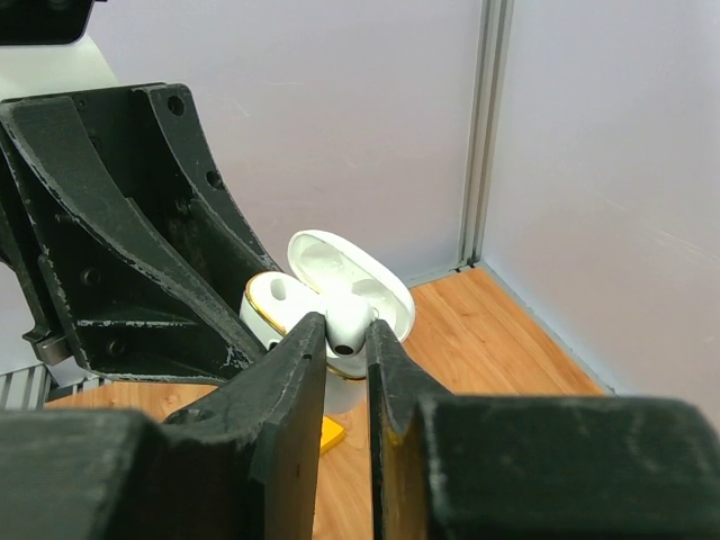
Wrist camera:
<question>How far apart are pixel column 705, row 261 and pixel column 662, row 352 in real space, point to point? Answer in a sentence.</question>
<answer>Pixel column 705, row 261 and pixel column 662, row 352 sit about 132 mm from each other.</answer>
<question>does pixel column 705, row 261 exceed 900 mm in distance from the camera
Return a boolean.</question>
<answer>False</answer>
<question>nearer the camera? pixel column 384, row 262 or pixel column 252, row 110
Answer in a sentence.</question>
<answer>Out of pixel column 384, row 262 and pixel column 252, row 110, closest to the camera is pixel column 252, row 110.</answer>
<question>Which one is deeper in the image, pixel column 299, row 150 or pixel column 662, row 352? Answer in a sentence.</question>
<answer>Between pixel column 662, row 352 and pixel column 299, row 150, the greater distance from the camera belongs to pixel column 299, row 150.</answer>
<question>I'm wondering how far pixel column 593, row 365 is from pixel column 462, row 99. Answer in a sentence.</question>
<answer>Measured in 3D, the distance from pixel column 462, row 99 to pixel column 593, row 365 is 431 mm.</answer>
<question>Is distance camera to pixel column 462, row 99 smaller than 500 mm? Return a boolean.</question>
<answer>False</answer>
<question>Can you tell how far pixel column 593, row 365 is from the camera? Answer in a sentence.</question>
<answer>The distance from the camera to pixel column 593, row 365 is 672 mm.</answer>
